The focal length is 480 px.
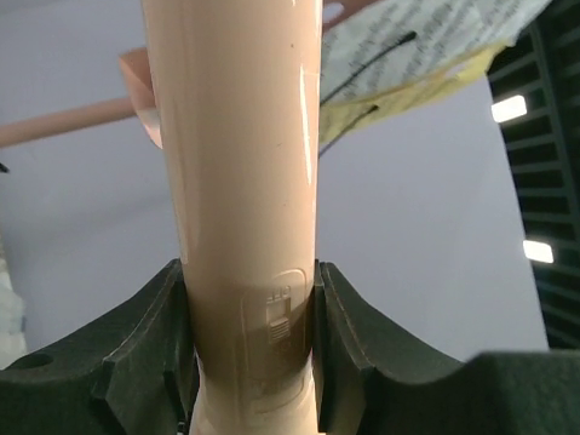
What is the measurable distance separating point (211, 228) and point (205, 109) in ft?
0.08

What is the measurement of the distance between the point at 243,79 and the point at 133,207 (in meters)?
0.85

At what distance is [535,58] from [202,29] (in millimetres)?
2930

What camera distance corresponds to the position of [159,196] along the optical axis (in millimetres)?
884

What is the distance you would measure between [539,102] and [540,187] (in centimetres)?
49.1

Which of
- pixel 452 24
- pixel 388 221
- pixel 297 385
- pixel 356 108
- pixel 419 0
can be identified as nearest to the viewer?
pixel 297 385

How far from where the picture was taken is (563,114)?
2.46 metres

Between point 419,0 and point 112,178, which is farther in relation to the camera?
point 112,178

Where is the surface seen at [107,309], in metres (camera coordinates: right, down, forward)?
(-0.345, 0.173, 0.884)

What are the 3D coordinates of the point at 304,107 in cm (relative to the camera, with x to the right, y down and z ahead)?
(0.3, -2.2, 9.5)

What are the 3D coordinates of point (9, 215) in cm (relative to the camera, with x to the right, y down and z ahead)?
(-52.9, -0.5, 87.1)

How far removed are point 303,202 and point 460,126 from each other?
0.84 m

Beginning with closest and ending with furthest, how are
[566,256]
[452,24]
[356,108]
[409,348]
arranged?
[409,348] → [452,24] → [356,108] → [566,256]

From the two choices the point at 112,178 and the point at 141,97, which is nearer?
the point at 141,97

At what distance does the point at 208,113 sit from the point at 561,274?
3155mm

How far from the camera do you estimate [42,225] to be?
0.88 m

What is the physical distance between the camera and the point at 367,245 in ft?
2.84

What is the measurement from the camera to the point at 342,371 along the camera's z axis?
7.6 cm

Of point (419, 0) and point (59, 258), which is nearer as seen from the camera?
point (419, 0)

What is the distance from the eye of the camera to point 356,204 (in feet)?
2.83

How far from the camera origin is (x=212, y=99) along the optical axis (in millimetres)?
86

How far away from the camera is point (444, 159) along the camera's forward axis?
86.7 centimetres

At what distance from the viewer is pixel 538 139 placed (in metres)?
2.69
